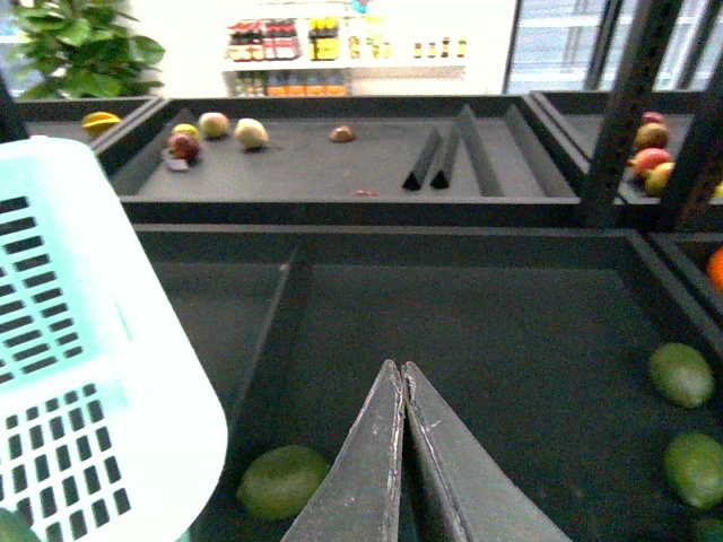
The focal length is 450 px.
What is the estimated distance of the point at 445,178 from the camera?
1070mm

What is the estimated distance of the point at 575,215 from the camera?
83.7cm

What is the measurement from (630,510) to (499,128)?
1166mm

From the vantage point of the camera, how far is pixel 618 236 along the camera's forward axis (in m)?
0.773

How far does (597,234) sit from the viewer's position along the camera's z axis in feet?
2.560

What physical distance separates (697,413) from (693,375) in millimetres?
59

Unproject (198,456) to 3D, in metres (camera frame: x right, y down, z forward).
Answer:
(-0.060, 0.066, 0.163)

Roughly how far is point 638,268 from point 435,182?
19.32 inches

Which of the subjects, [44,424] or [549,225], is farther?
[549,225]

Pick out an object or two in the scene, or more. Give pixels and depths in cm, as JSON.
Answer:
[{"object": "pale green avocado", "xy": [282, 480], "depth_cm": 44.1}]

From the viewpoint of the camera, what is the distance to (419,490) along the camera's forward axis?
0.080 meters

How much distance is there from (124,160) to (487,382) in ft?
3.667

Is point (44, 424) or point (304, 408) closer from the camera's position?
point (44, 424)

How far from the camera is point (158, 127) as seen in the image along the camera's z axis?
1398 millimetres

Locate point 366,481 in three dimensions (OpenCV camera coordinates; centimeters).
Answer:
(0.1, 3.0, 6.5)

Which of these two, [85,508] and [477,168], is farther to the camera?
[477,168]

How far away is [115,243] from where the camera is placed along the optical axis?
0.236 meters

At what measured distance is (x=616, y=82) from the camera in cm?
67.1
